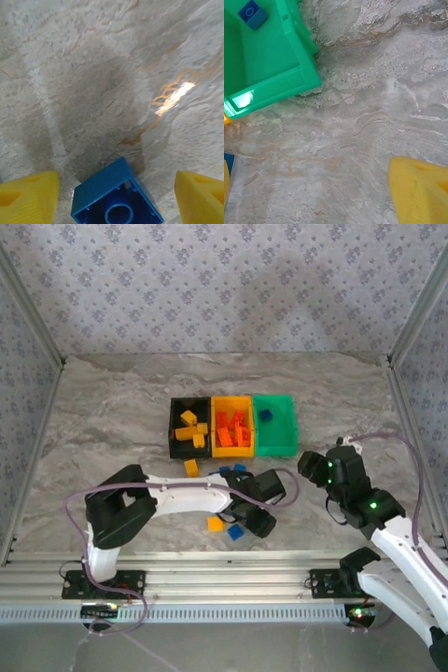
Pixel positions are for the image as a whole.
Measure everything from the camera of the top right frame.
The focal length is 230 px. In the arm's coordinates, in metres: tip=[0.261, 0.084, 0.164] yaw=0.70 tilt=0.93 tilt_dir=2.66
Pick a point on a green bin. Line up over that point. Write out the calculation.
Green bin: at (233, 57)
Spot straight below the gripper: (381, 173)
Gap right in the image ~ -0.167 m
Gap up in the image ~ 0.149 m
Image right, in the arm's axes = (cos(yaw), sin(yaw)) = (cos(0.70), sin(0.70)) = (0.765, 0.644)
Image up, in the arm's axes = (-sin(yaw), cos(yaw)) = (-0.644, 0.765)
Move = gap right * image right + gap up * image up = -0.167 * (0.765, 0.644) + 0.149 * (-0.644, 0.765) = (-0.224, 0.006) m
Target = tip + move = (0.261, 0.084) + (-0.224, 0.006) = (0.037, 0.090) m
Length of the move = sqrt((-0.224)**2 + 0.006**2) = 0.224 m
Lined up already (within 0.02 m)? 0.224 >= 0.02, so no
